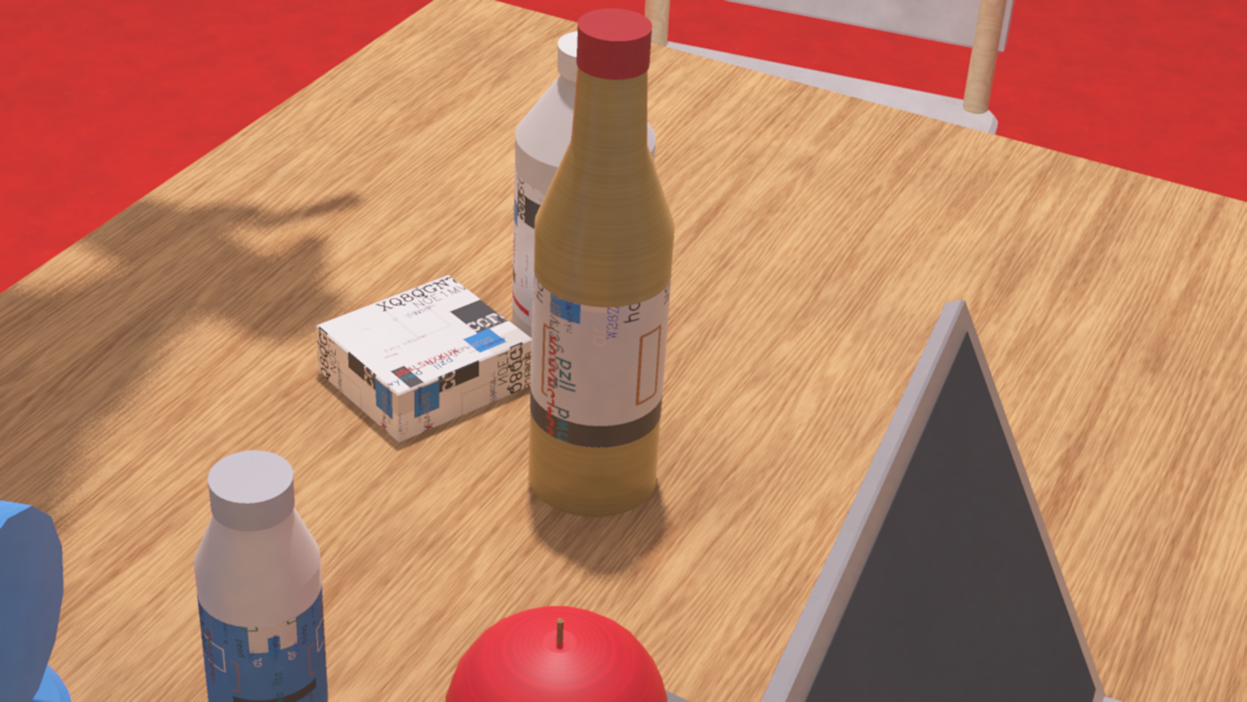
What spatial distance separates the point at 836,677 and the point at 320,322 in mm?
494

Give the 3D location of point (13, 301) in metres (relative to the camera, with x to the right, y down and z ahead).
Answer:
(-0.316, -0.026, 0.992)

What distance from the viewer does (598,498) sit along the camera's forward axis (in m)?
0.867

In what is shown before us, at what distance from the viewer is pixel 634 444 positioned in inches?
33.73

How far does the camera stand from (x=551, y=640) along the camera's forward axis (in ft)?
2.279

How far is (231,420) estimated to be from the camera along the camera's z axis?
0.919 m

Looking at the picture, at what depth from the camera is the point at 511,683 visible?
26.92 inches

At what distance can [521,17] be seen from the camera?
1.300m

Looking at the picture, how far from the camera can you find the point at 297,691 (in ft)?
2.366

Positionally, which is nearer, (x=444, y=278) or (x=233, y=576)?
(x=233, y=576)

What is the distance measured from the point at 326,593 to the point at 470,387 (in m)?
0.144

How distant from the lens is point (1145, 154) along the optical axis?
3046 mm

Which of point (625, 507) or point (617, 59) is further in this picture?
point (625, 507)

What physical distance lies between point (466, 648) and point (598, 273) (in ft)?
0.545

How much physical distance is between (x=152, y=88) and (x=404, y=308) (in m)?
2.246

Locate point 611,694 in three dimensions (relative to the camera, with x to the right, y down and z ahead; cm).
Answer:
(-0.4, 12.3, 68.4)

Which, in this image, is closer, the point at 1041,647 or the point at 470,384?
the point at 1041,647
